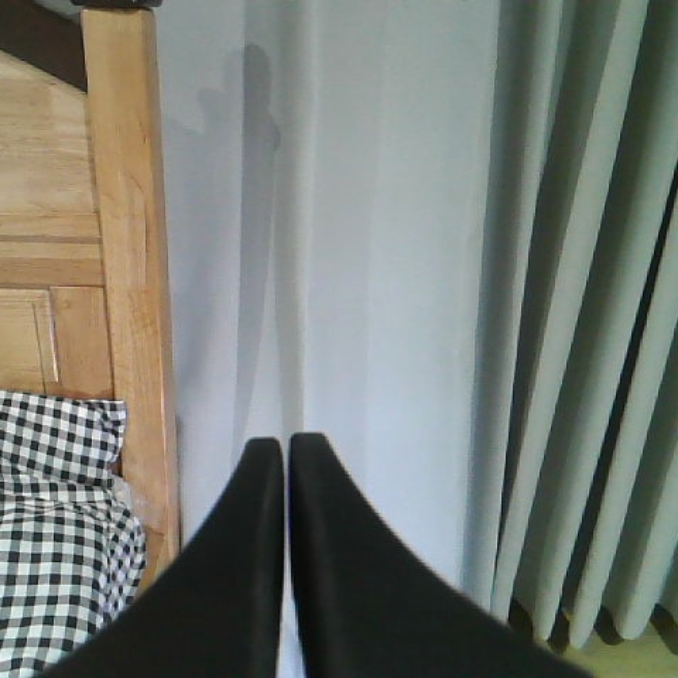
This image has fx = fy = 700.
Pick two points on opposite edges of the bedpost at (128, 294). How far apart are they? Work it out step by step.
Physical size: about 7.0 cm
Edges: (107, 296), (167, 292)
Size in the image = sqrt((167 - 107)^2 + (296 - 292)^2) = 60 px
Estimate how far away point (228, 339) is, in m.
0.957
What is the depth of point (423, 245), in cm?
88.7
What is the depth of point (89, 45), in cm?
69.9
